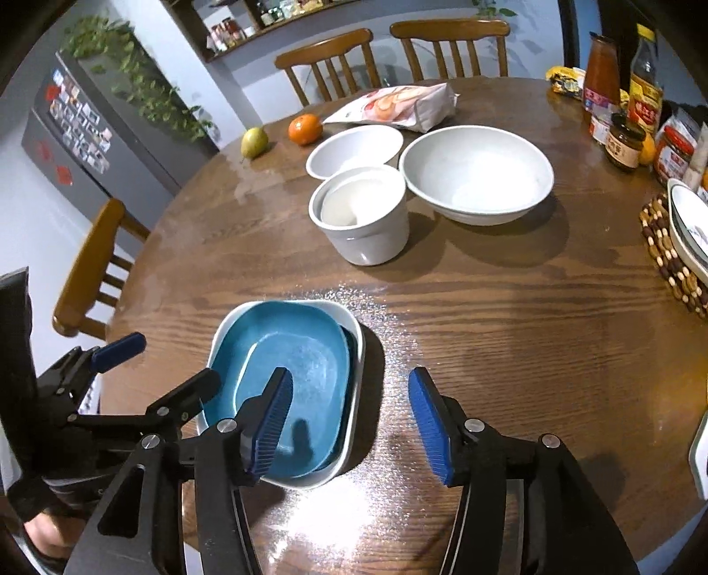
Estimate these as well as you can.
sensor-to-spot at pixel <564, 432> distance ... 133 millimetres
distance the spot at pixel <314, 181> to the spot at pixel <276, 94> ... 1272 millimetres
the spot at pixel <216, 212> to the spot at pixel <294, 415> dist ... 382 millimetres
